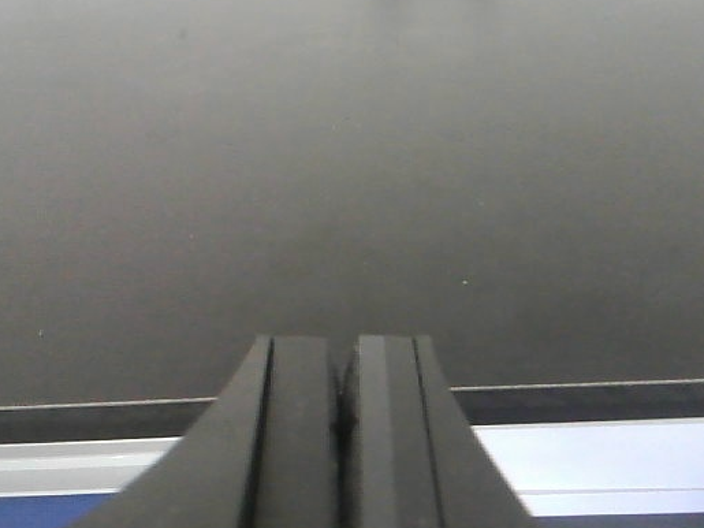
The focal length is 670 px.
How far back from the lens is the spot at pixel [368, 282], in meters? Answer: 0.330
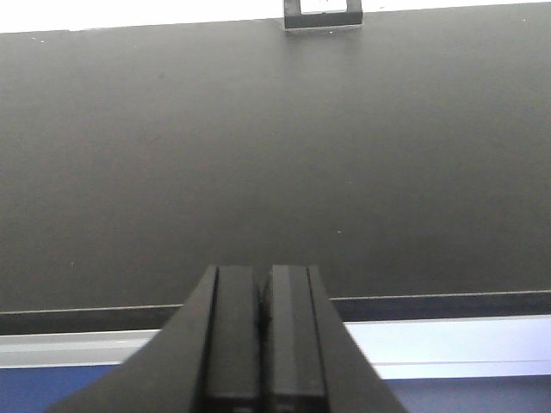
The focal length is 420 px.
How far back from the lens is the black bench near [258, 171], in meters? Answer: 0.399
